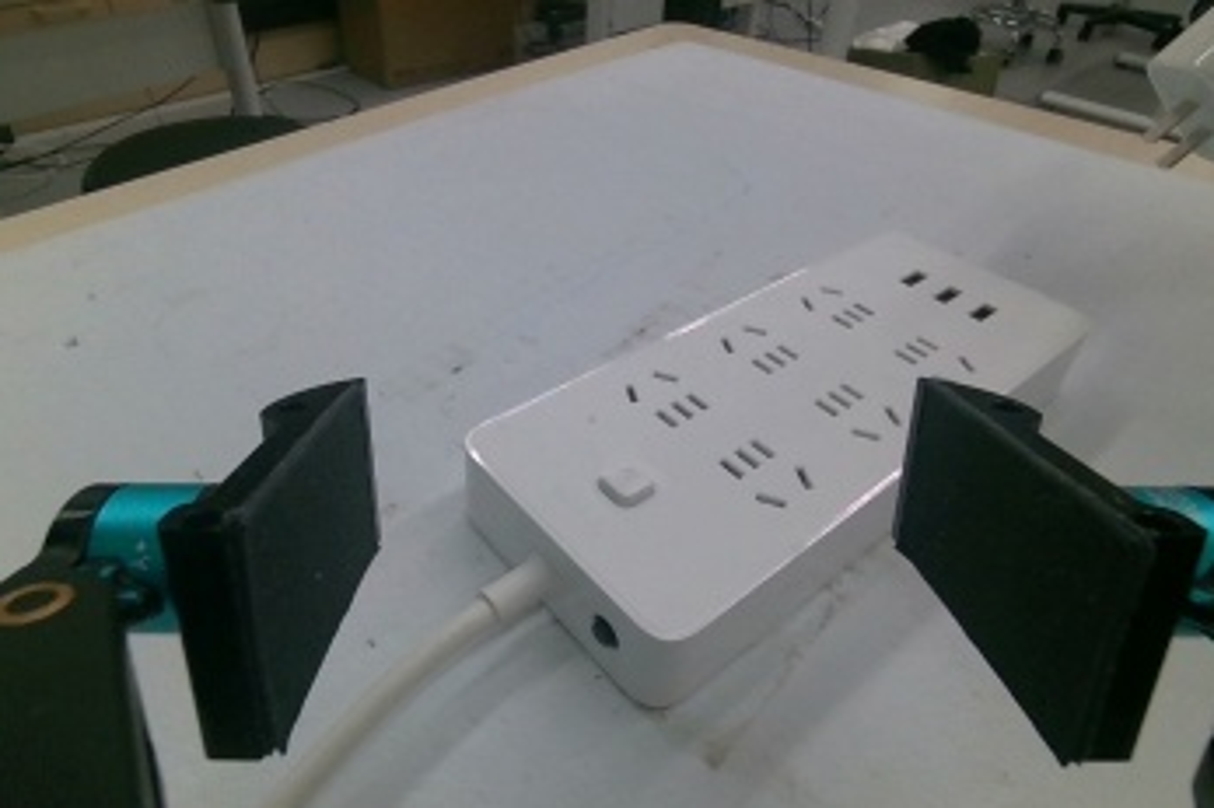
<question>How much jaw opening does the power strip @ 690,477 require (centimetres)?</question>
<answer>Probably around 8.9 cm.</answer>
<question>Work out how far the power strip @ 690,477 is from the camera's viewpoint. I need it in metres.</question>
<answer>I'd estimate 0.201 m.</answer>
